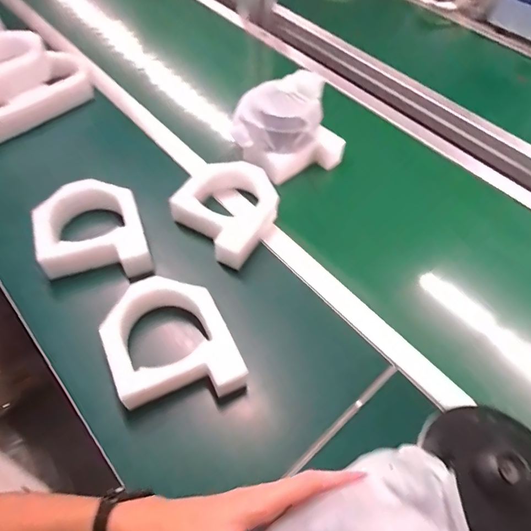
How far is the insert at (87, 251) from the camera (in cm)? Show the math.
Edges: (32, 229), (143, 229)
Real span ~ 17.0 cm
Span in the image = 143 - 32 = 111 px
Focal length ~ 390 px
Distance from the camera = focal length * real span / span in the image = 390 * 17.0 / 111 = 59.7 cm
